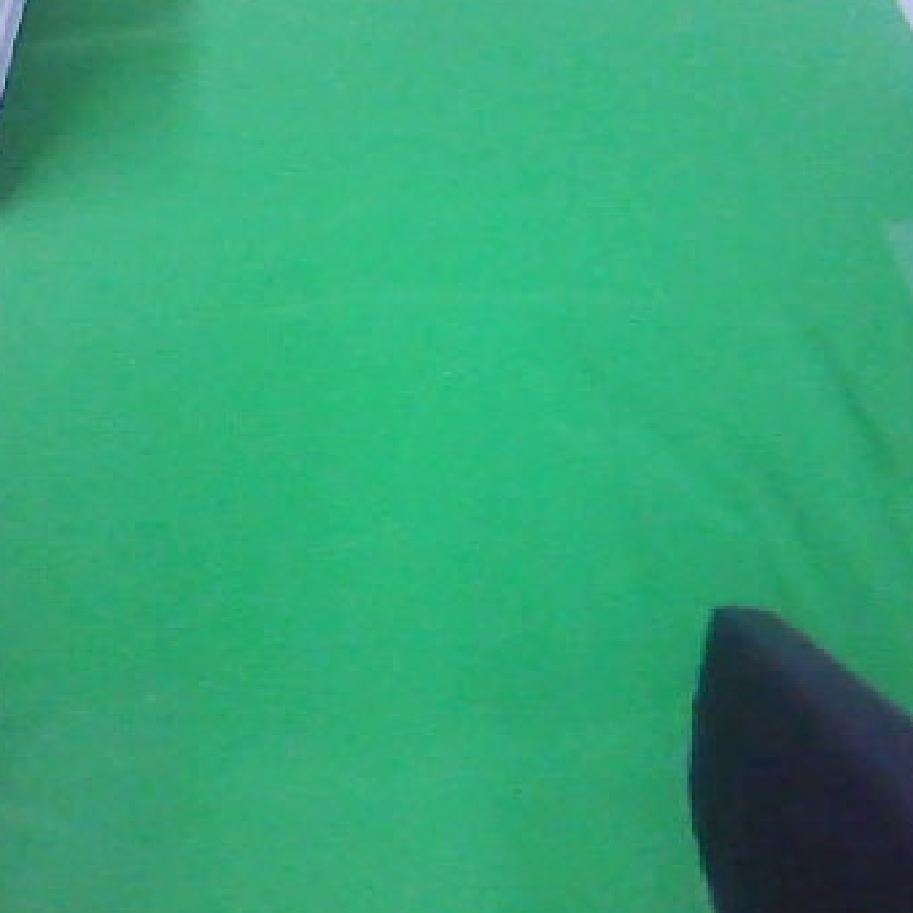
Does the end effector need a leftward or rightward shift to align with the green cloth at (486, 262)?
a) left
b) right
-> b)
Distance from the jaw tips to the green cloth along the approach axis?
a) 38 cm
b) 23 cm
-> a)
